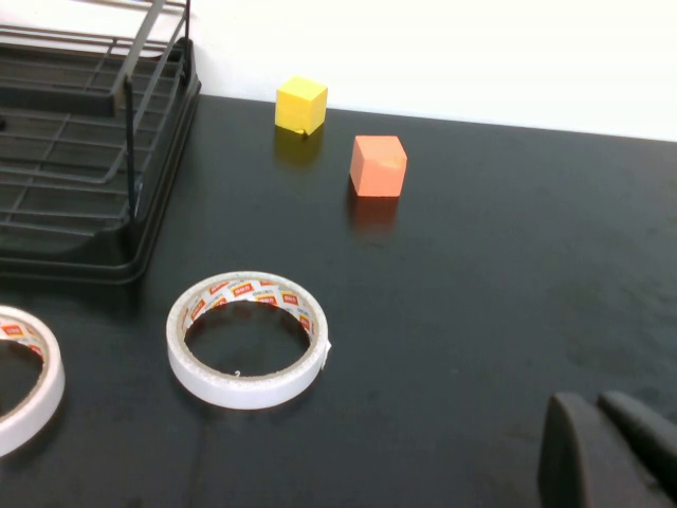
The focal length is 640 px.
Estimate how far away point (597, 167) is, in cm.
64.4
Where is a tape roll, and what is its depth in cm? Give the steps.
Position in the image: (219, 388)
Edge pixels: (169, 349), (327, 330)
Size in the image = sqrt((327 - 169)**2 + (349 - 330)**2) = 159 px
Physical size ~ 9.4 cm
Depth = focal length * physical size / size in the image = 640 * 9.4 / 159 = 37.8 cm
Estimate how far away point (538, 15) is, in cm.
62.3
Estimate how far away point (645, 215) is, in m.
0.593
